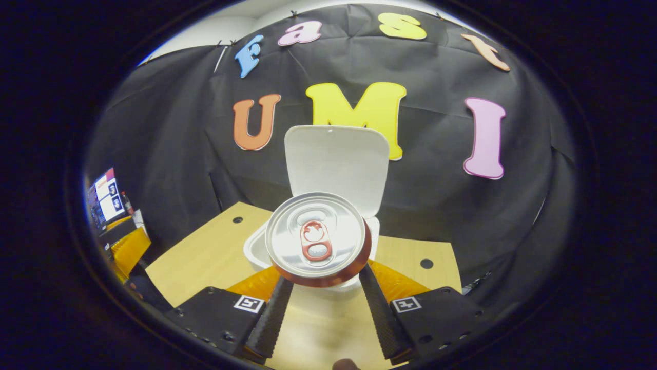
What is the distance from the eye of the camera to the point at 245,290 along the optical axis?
0.257 feet

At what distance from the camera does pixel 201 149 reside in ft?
2.404

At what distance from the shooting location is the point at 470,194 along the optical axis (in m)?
0.404

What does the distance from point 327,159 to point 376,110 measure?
326 mm

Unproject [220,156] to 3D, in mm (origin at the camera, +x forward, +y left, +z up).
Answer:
(775, 634, 227)

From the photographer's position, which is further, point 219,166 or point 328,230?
point 219,166

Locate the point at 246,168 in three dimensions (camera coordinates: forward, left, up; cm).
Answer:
(74.3, 42.2, 13.0)

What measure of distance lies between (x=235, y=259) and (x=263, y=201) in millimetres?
381

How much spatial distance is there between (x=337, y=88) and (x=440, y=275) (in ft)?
2.718

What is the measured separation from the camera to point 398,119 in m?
0.436

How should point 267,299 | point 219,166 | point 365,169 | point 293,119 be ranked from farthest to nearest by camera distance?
1. point 219,166
2. point 293,119
3. point 365,169
4. point 267,299

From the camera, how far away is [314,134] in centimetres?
25.9

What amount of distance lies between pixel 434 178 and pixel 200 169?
1195mm

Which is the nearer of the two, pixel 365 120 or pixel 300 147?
pixel 300 147

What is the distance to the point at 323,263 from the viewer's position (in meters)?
0.089

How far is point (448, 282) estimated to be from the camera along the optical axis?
36.2 cm

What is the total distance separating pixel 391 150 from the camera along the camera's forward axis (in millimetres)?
485

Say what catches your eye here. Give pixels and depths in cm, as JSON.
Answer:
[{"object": "open bin", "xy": [257, 252], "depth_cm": 24.0}, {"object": "raised lid", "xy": [335, 164], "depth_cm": 27.9}]
